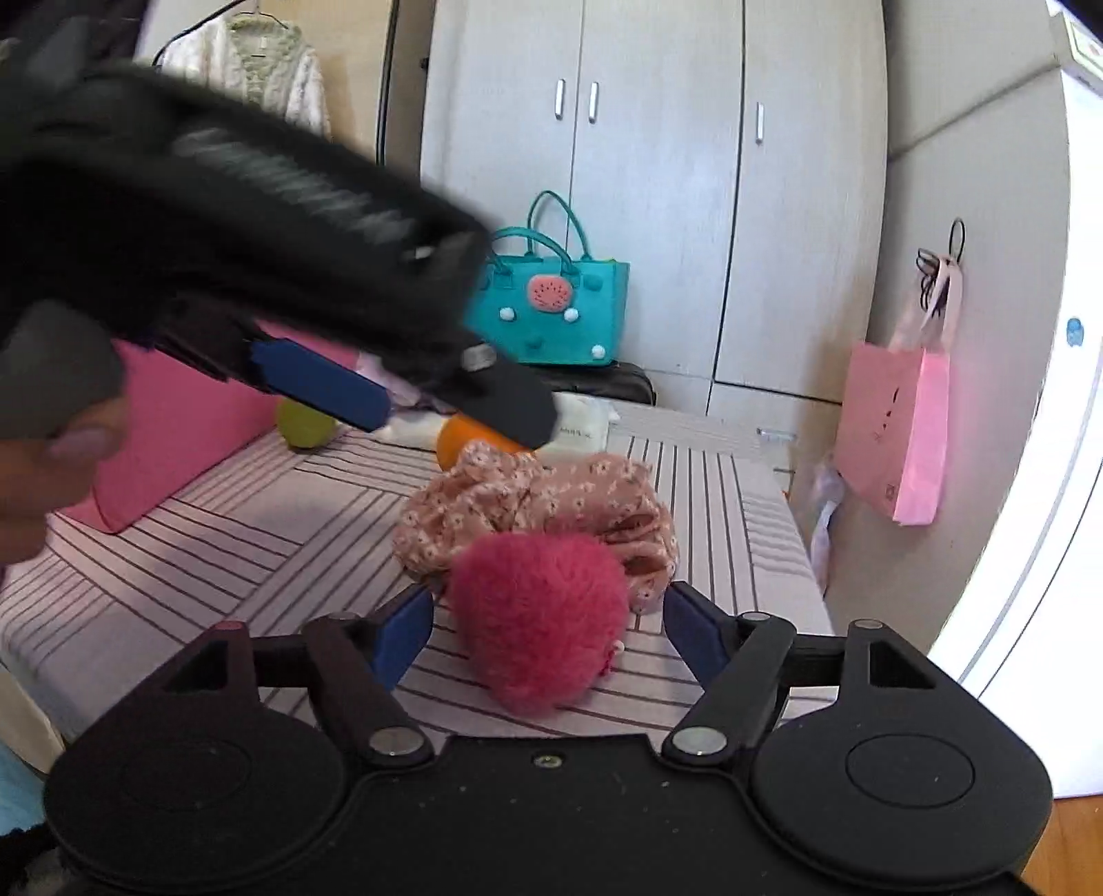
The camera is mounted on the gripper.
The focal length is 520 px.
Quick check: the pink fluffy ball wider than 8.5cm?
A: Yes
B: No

B

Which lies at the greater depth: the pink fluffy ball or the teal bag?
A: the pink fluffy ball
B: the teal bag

B

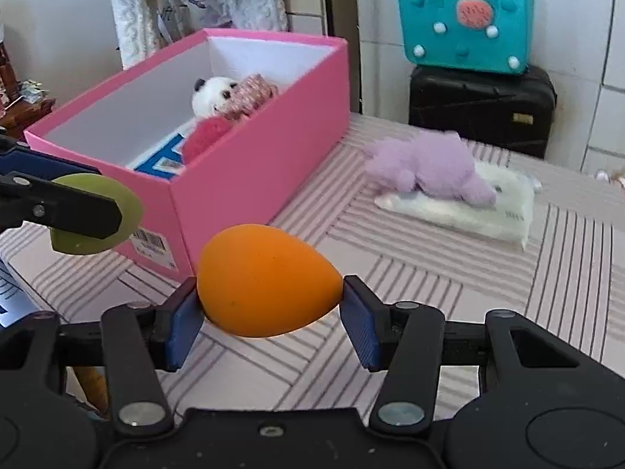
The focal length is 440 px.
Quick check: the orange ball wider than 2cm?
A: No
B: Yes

B

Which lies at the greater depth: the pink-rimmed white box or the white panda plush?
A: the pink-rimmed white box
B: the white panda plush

B

